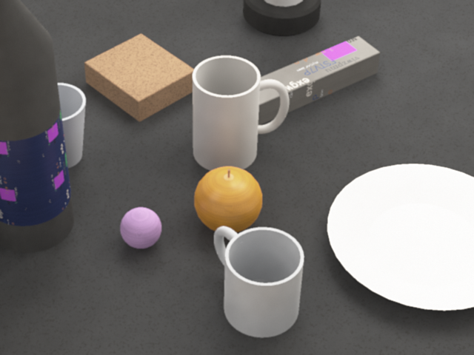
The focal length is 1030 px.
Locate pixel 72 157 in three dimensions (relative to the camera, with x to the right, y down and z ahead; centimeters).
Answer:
(-18.5, -2.2, 116.2)

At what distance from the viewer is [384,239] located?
43.16 inches

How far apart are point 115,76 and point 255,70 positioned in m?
0.200

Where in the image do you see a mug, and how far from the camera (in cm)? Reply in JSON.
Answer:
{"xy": [262, 265], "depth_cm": 103.8}

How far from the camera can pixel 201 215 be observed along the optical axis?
3.535 ft

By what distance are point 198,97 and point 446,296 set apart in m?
0.335

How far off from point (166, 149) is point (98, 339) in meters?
0.283

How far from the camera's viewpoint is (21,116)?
0.953 metres

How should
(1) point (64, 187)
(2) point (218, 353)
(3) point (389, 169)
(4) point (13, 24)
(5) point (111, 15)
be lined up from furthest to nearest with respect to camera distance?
(5) point (111, 15)
(3) point (389, 169)
(1) point (64, 187)
(2) point (218, 353)
(4) point (13, 24)

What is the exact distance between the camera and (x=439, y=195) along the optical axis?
44.88 inches

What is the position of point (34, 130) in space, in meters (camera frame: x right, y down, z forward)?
(-0.190, -0.044, 0.971)

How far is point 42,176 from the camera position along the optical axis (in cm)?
101.3

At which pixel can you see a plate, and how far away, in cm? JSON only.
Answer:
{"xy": [409, 234], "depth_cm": 110.2}

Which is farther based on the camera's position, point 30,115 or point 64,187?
point 64,187

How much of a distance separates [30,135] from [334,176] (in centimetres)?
36.6

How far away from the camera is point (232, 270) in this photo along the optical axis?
0.962 meters

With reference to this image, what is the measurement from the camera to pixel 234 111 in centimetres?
111.0

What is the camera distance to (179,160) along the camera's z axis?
1186mm

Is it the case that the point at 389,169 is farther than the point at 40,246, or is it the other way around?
the point at 389,169
